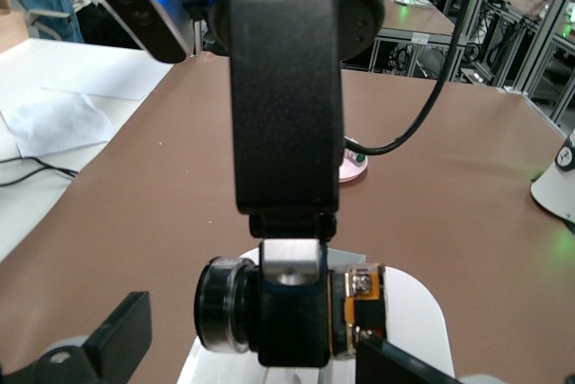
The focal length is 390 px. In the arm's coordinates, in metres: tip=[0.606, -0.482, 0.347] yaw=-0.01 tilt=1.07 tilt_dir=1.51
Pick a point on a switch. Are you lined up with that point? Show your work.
Switch: at (295, 308)
Spot straight below the gripper: (263, 328)
Offset right in the image ≈ 0.013 m
Offset up in the image ≈ 0.004 m
Image right, in the arm's axes = (cos(yaw), sin(yaw)) = (cos(-0.01), sin(-0.01)) = (1.000, -0.010)
Image up, in the arm's axes = (-sin(yaw), cos(yaw)) = (0.010, 1.000)
Move = offset right × image right + offset up × image up = 0.013 × (1.000, -0.010) + 0.004 × (0.010, 1.000) = (0.013, 0.004) m
Target = tip + move = (0.606, -0.482) + (0.013, 0.004) = (0.619, -0.478) m
Distance to move = √(0.013² + 0.004²) = 0.014 m
Lined up (within 0.02 m)? 0.014 < 0.02, so yes
